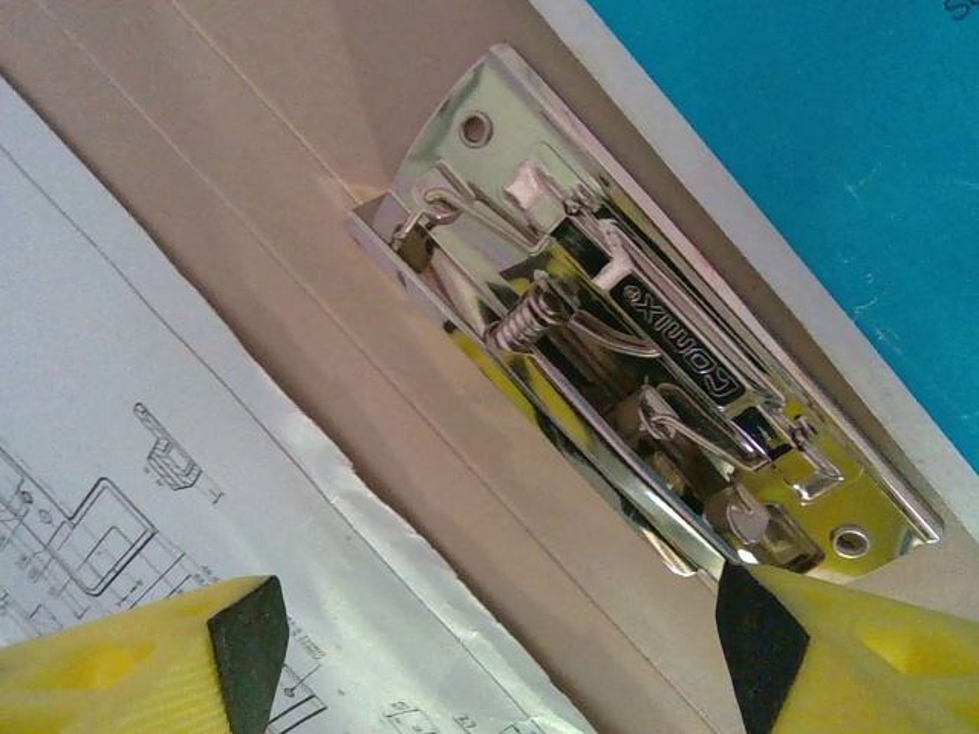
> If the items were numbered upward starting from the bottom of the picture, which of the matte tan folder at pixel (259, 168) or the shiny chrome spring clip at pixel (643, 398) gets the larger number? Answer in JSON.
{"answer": "the matte tan folder"}
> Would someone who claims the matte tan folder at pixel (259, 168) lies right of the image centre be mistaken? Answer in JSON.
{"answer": "yes"}
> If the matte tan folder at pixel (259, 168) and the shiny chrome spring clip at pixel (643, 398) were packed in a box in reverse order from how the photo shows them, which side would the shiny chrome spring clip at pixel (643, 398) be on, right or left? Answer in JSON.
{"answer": "left"}
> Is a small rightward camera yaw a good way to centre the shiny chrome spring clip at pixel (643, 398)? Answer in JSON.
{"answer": "yes"}
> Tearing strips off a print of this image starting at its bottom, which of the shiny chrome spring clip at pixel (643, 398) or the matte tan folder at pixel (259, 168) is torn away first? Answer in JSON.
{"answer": "the shiny chrome spring clip"}
